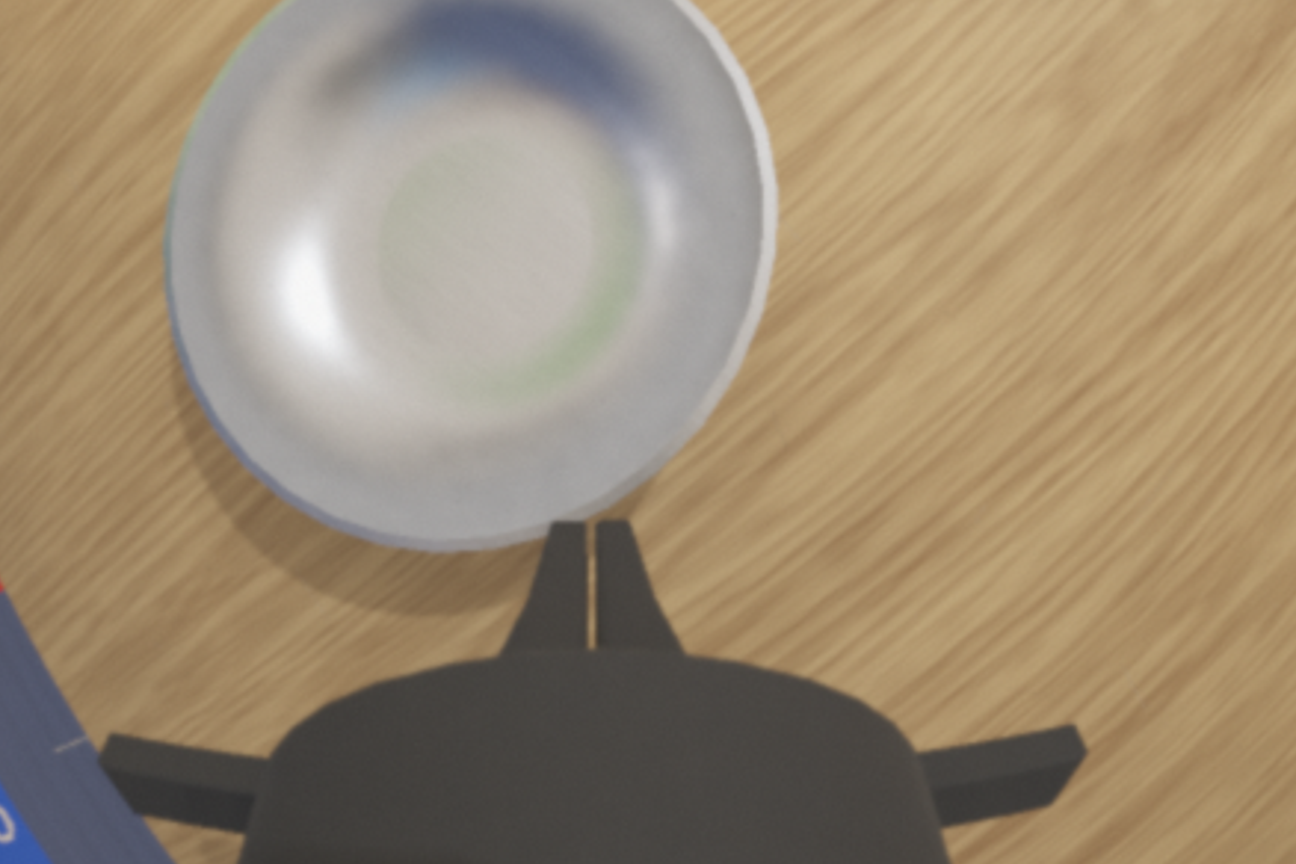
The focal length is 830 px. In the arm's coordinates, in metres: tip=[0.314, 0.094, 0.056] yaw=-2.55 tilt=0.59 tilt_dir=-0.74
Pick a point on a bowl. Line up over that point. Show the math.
Bowl: at (468, 235)
Going straight down, the gripper lands at: (643, 494)
Offset right in the image ≈ -0.049 m
Offset up in the image ≈ 0.075 m
Image right, in the arm's axes = (cos(yaw), sin(yaw)) = (cos(-2.55), sin(-2.55)) = (-0.830, -0.558)
Image up, in the arm's axes = (-sin(yaw), cos(yaw)) = (0.558, -0.830)
Move = offset right · image right + offset up · image up = -0.049 · (-0.830, -0.558) + 0.075 · (0.558, -0.830) = (0.083, -0.035) m
Target = tip + move = (0.314, 0.094) + (0.083, -0.035) = (0.397, 0.059) m
Distance to move = √(0.083² + (-0.035)²) = 0.090 m
Lined up to begin with (within 0.02 m)? 0.090 ≥ 0.02, so no
